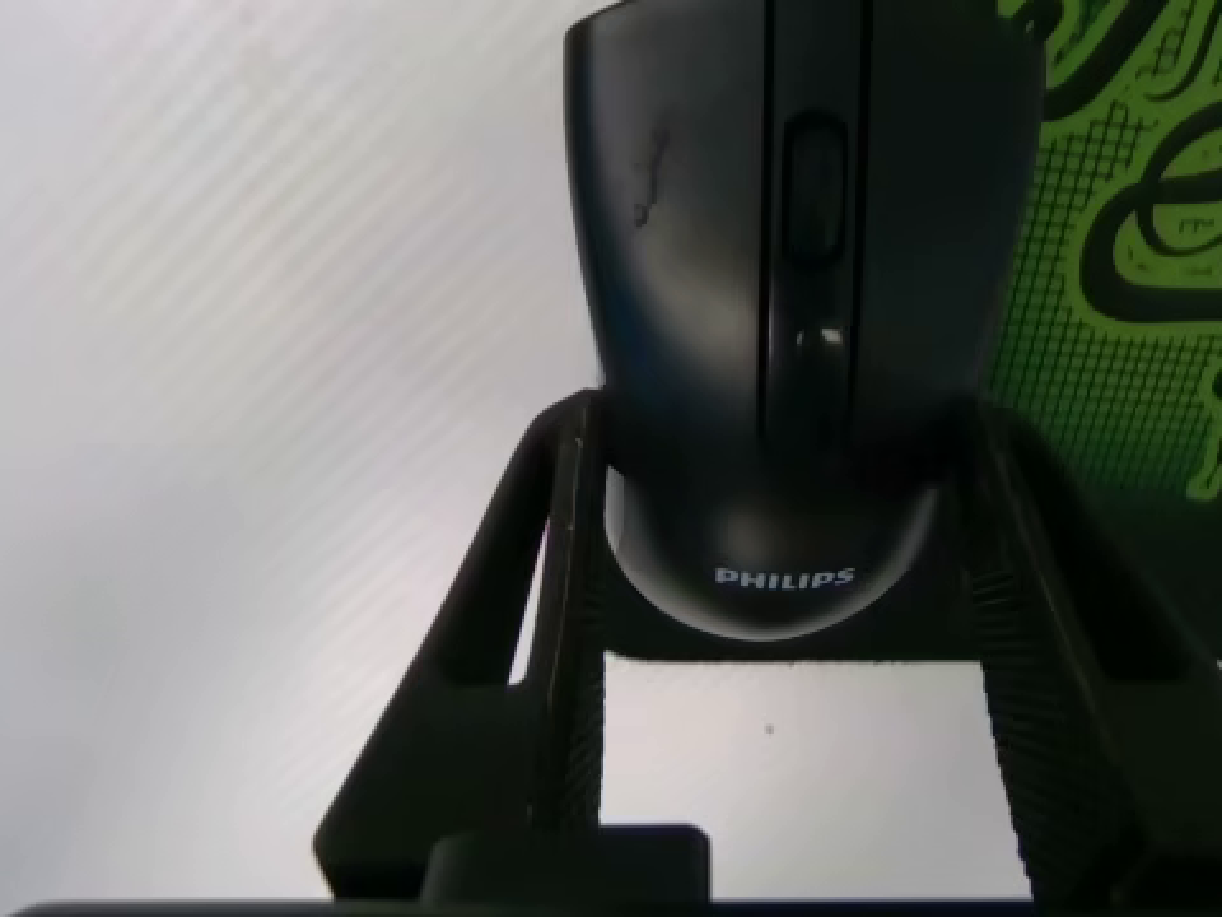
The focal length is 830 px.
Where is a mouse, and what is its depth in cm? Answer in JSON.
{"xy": [805, 131], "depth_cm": 9.5}
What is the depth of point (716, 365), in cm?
10.6
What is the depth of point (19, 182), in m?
0.15
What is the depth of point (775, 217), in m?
0.10
